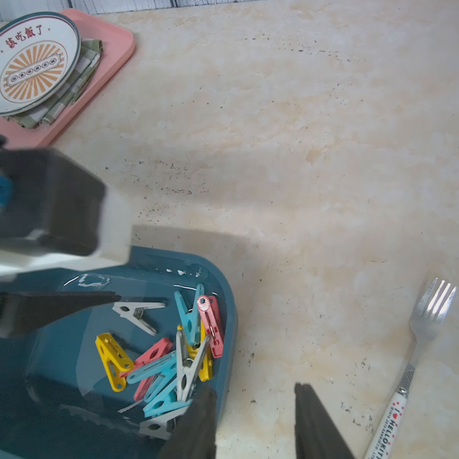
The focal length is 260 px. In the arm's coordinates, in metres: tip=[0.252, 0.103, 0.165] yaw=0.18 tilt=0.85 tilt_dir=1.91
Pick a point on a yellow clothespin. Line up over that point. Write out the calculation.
Yellow clothespin: pixel (116, 361)
Spot straight below the gripper: (289, 363)
Gap right in the image ≈ -0.160 m
Gap up in the image ≈ 0.001 m
Image right, in the arm's axes = (cos(yaw), sin(yaw)) = (cos(0.18), sin(0.18)) = (0.984, 0.179)
Image up, in the arm's axes = (-sin(yaw), cos(yaw)) = (-0.179, 0.984)
Move = gap right * image right + gap up * image up = -0.160 * (0.984, 0.179) + 0.001 * (-0.179, 0.984) = (-0.158, -0.028) m
New position = tip + move = (0.252, 0.103) + (-0.158, -0.028) = (0.094, 0.075) m
Distance to move = sqrt((-0.158)^2 + (-0.028)^2) = 0.160 m
Lined up before the move (within 0.02 m)? 0.160 >= 0.02, so no
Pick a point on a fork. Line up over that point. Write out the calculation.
Fork: pixel (427, 316)
Spot straight below the gripper: (289, 363)
Gap right in the image ≈ 0.123 m
Gap up in the image ≈ 0.037 m
Image right, in the arm's axes = (cos(yaw), sin(yaw)) = (cos(0.18), sin(0.18)) = (0.984, 0.179)
Image up, in the arm's axes = (-sin(yaw), cos(yaw)) = (-0.179, 0.984)
Move = gap right * image right + gap up * image up = 0.123 * (0.984, 0.179) + 0.037 * (-0.179, 0.984) = (0.114, 0.058) m
New position = tip + move = (0.252, 0.103) + (0.114, 0.058) = (0.366, 0.161) m
Distance to move = sqrt(0.114^2 + 0.058^2) = 0.128 m
Lined up before the move (within 0.02 m)? 0.128 >= 0.02, so no
